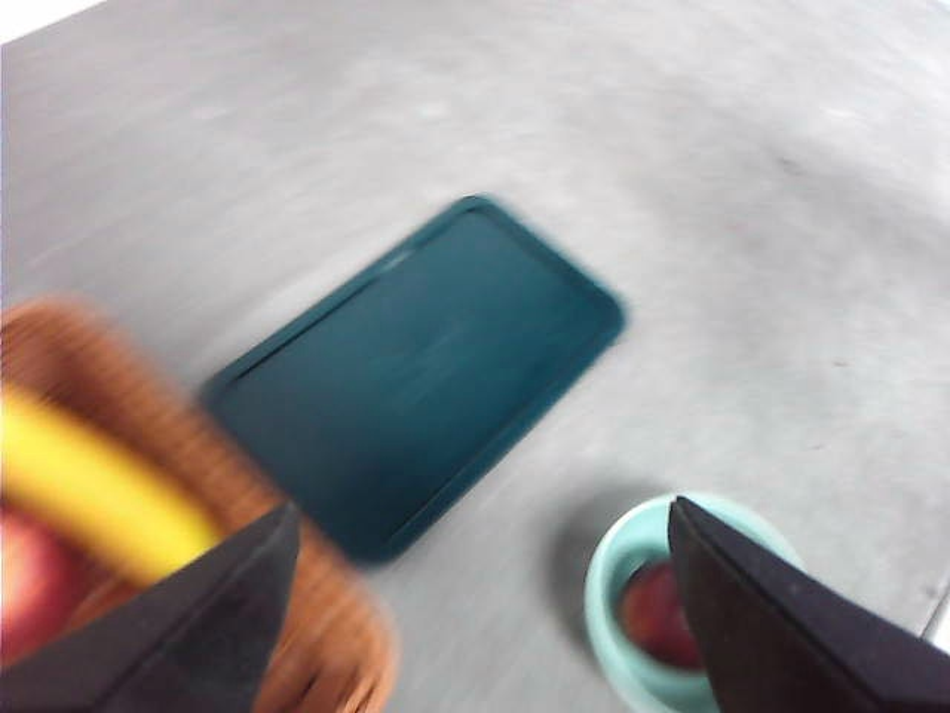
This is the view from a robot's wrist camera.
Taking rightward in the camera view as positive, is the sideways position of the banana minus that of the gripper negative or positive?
negative
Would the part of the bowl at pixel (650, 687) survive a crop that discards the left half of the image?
yes
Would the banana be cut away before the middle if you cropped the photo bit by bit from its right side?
no
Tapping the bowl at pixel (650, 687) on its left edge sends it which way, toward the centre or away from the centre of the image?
away from the centre
